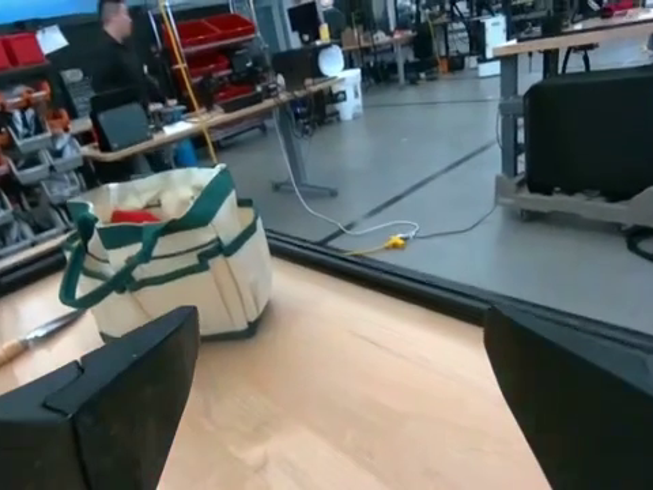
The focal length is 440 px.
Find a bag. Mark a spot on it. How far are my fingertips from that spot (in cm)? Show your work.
Where the fingertips would meet: pixel (340, 323), depth ≈ 10.9 cm
Bag: pixel (208, 247), depth ≈ 35.4 cm
Ahead = object depth - fingertip depth = 35.4 - 10.9 = 24.5 cm
Right of the fingertips ≈ -8.2 cm
Down from the fingertips ≈ -1.9 cm
Distance = √(ahead² + right² + down²) = √(24.5² + (-8.2)² + (-1.9)²) = 25.9 cm
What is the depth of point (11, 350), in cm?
47.3
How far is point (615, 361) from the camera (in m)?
0.073
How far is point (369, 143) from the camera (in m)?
4.345
